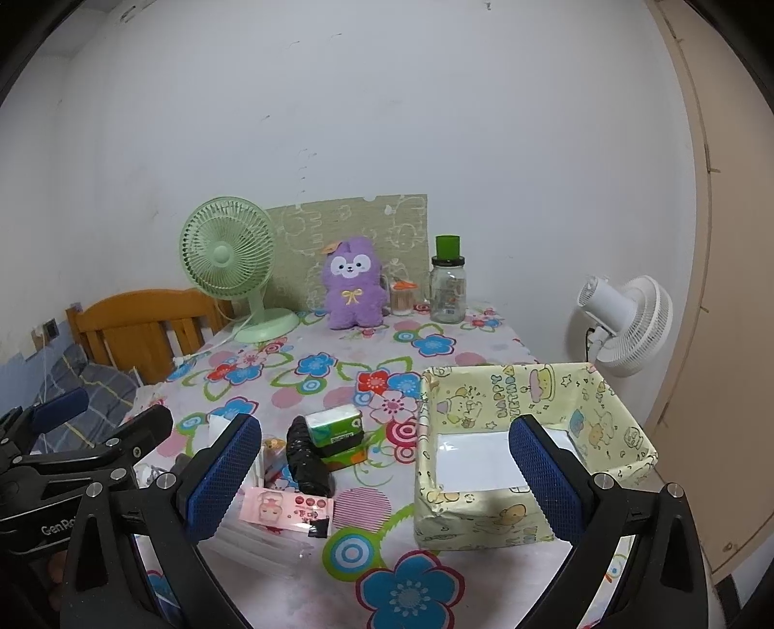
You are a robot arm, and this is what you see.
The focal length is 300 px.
### Copying the photo's arrangement of the purple plush toy and the white fan onto a shelf, which side would the purple plush toy occupy, right or left?
left

### Reading the picture like a line of English text, which of the white fan or the purple plush toy would you reach first?
the purple plush toy

